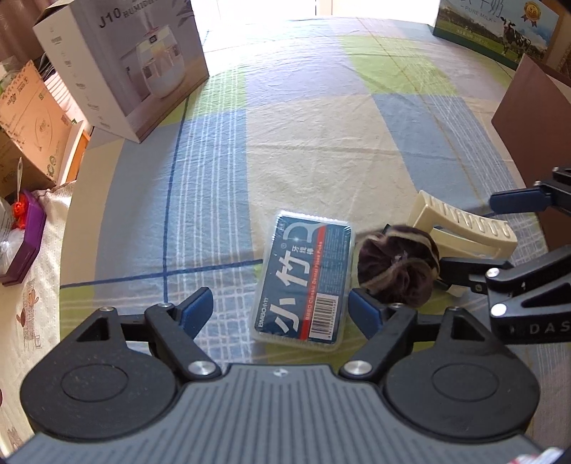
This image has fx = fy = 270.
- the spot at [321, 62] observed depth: 29.8 cm
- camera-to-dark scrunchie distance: 13.8 cm
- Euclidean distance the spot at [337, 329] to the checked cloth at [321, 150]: 15.6 cm
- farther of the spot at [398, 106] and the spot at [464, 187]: the spot at [398, 106]
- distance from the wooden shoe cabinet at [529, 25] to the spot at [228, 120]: wooden shoe cabinet not visible
